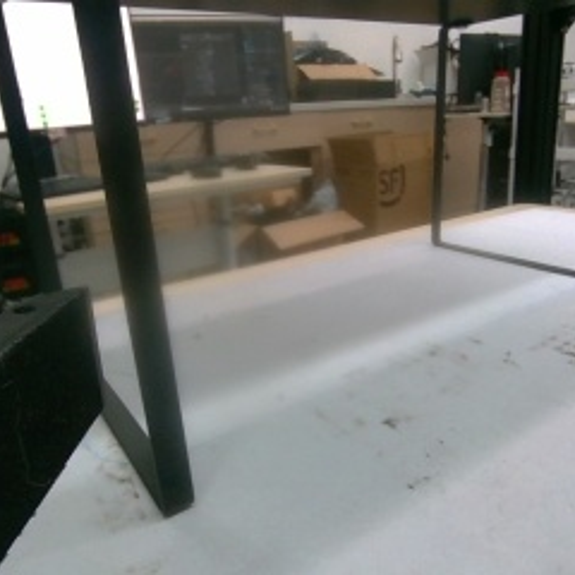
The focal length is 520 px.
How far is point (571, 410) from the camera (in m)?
0.24
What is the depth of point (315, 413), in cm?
24.9
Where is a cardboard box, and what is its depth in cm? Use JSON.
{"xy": [382, 161], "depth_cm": 266.9}
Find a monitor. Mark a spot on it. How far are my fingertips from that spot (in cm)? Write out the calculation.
Where the fingertips would meet: pixel (347, 322), depth ≈ 11.4 cm
Monitor: pixel (212, 56), depth ≈ 168.1 cm
Forward = object depth - fingertip depth = 168.1 - 11.4 = 156.7 cm
Right of the fingertips ≈ -30.4 cm
Down from the fingertips ≈ -76.0 cm
Straight-line distance = sqrt(forward^2 + right^2 + down^2) = sqrt(156.7^2 + (-30.4)^2 + (-76.0)^2) = 176.8 cm
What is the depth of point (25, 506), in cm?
6.8
